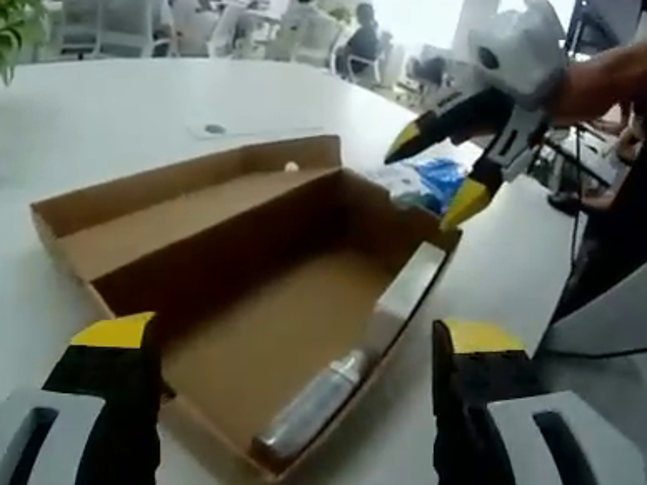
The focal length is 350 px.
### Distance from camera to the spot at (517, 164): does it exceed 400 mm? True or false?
False

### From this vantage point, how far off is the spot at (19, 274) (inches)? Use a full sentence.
The range from the camera to the spot at (19, 274) is 9.4 in.

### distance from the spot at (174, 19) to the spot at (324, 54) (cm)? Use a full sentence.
The Euclidean distance from the spot at (174, 19) to the spot at (324, 54) measures 134.2 cm.

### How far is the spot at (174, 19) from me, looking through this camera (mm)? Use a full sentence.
From the viewpoint of this photo, the spot at (174, 19) is 2086 mm away.

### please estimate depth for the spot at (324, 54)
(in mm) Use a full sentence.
The camera is separated from the spot at (324, 54) by 2791 mm.

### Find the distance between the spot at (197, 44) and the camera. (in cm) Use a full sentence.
The spot at (197, 44) lies at roughly 224.3 cm from the camera.

